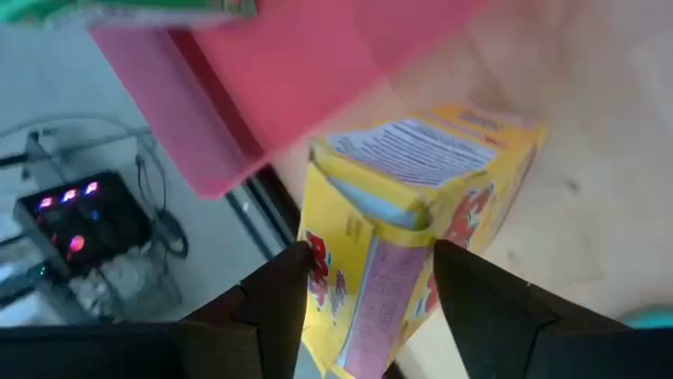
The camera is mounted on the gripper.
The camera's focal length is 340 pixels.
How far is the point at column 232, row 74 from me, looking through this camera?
0.215 m.
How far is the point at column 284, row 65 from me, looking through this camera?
0.199 m.
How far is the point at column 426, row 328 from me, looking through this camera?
0.236 m.
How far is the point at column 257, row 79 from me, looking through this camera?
0.210 m.
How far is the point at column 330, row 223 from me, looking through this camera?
0.101 m.
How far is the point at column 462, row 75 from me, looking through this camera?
0.164 m.
